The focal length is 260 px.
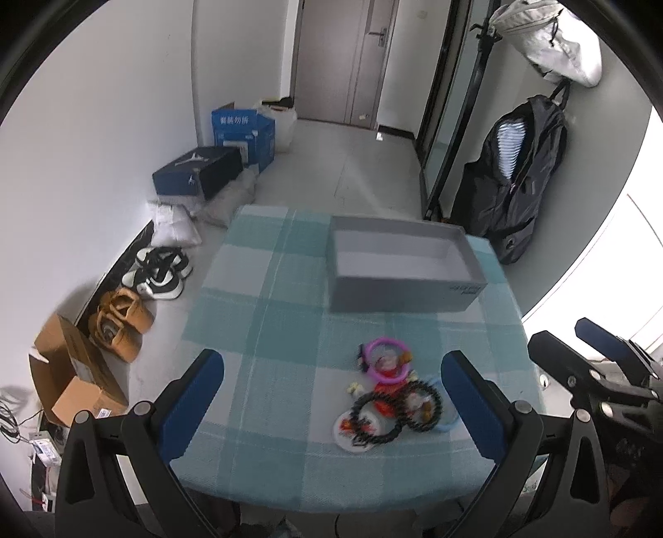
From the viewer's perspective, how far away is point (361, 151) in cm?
169.4

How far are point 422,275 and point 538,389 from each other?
9.33 inches

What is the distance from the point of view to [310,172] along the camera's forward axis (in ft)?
4.479

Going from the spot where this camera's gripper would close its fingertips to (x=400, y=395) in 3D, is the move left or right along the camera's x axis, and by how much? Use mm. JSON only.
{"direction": "right", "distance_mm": 66}

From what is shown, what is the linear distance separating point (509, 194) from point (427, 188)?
915 millimetres

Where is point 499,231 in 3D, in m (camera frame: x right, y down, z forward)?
(0.380, -0.114, 0.477)

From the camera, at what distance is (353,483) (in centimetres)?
17.2

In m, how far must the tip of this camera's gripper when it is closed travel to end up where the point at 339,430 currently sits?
0.124

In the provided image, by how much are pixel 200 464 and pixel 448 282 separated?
0.998 feet

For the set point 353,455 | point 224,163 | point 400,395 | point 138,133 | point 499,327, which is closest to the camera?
point 353,455

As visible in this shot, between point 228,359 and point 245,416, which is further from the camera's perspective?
point 228,359

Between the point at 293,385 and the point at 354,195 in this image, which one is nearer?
the point at 293,385

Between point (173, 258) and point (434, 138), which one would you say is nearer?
point (173, 258)

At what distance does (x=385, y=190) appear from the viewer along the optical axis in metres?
1.338

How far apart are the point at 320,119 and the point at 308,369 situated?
8.322ft

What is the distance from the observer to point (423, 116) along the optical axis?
1.897m

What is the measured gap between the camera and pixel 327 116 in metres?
2.104

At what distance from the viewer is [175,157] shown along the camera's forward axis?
90.1 cm

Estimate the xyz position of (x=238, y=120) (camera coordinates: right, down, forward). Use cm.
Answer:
(-47.6, -83.0, 105.4)

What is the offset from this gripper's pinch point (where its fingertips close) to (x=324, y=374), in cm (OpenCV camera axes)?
(-0.6, 5.6, 10.9)

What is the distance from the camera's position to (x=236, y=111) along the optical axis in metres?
1.015

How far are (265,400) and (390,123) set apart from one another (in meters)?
2.527

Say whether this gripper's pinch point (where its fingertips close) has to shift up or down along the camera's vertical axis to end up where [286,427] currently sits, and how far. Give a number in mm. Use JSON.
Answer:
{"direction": "down", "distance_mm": 97}

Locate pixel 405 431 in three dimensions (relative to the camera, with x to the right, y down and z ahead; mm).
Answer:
(71, 144, 208)

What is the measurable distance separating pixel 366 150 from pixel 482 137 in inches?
45.02

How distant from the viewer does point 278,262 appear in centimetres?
32.2

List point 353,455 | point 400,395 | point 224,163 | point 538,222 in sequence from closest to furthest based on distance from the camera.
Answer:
point 353,455
point 400,395
point 538,222
point 224,163
